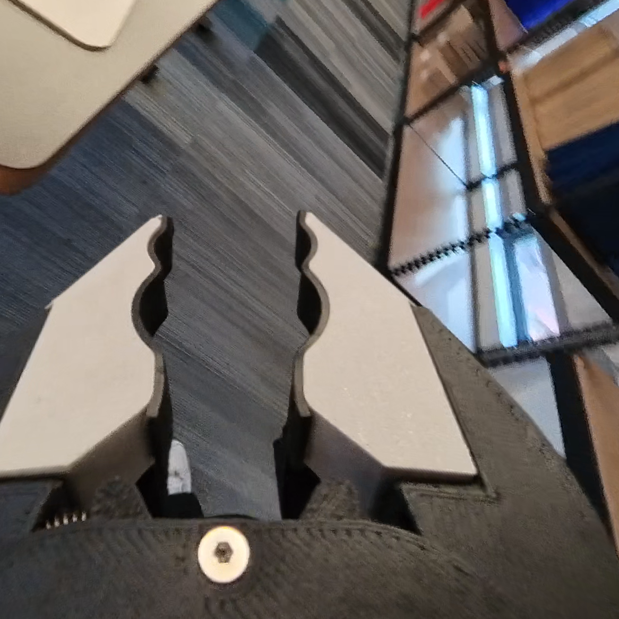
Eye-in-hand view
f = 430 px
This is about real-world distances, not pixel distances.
Q: Calculate the distance from pixel (190,53) to pixel (34,173). Roughly is fine.
A: 157 centimetres
Q: How long would a straight line from pixel (126,354) to pixel (148,85) be? Roughly is fine.
A: 151 centimetres
Q: How far from the camera would you say pixel (148,85) is? Roughly is fine.
A: 128 centimetres
Q: how far away is pixel (34,173) from the camera in this shot
Roughly is fine.
A: 23 centimetres
Q: Which sits in front relative to the camera, pixel (126,354) or pixel (190,53)?
A: pixel (126,354)
Q: Checking: how far is pixel (354,350) from my camera right now? Roughly is fine.
A: 9 centimetres
